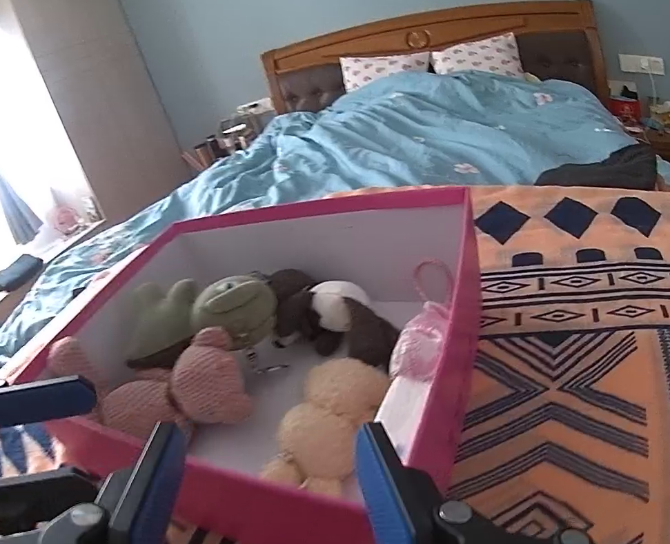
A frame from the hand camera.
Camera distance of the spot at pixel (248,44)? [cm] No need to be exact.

227 cm

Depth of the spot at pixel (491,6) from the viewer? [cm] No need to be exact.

162 cm

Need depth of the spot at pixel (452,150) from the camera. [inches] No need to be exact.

43 in

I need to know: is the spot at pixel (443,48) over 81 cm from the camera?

Yes

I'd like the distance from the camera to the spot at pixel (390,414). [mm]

186 mm

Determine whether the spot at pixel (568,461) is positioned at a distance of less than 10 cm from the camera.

No

